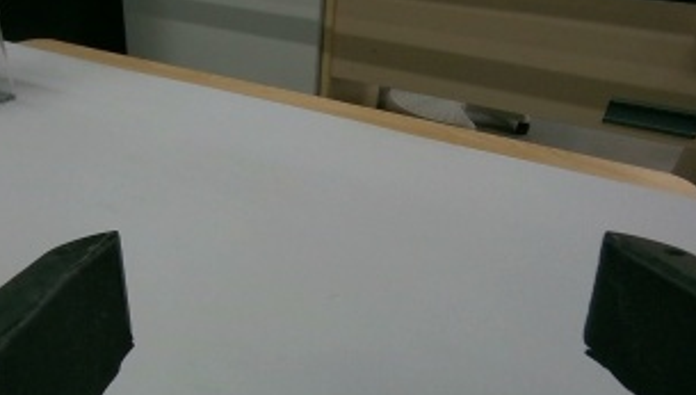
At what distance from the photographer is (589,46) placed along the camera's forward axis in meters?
1.28

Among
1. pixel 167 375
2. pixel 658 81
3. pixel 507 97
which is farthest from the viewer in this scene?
pixel 507 97

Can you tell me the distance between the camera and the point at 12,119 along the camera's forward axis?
38.9 cm

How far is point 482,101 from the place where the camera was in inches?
56.90

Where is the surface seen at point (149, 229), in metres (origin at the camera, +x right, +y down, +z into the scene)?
(-0.113, 0.018, 0.275)

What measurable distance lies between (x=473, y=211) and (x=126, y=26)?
69.08 inches

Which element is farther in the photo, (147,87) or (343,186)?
(147,87)

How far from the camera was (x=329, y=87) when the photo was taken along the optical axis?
5.221 ft

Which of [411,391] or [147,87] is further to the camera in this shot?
[147,87]

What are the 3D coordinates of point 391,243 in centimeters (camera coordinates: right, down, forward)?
(2.4, 2.6, 28.6)

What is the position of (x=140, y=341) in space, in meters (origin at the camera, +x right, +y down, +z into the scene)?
(-0.090, 0.062, 0.205)

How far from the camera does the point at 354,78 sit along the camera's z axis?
1558 mm

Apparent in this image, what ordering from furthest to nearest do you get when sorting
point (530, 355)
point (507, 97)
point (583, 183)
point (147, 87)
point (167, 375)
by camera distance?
point (507, 97) → point (147, 87) → point (583, 183) → point (530, 355) → point (167, 375)

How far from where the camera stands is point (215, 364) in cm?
19.9

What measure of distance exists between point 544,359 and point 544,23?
125.6 centimetres

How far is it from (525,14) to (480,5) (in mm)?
116

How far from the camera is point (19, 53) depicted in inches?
21.51

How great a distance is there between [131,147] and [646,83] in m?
1.29

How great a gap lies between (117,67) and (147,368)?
0.48m

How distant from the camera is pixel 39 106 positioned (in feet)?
1.38

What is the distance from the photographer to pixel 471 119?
211.0cm

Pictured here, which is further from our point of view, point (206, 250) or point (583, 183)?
point (583, 183)

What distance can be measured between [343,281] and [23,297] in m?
0.20
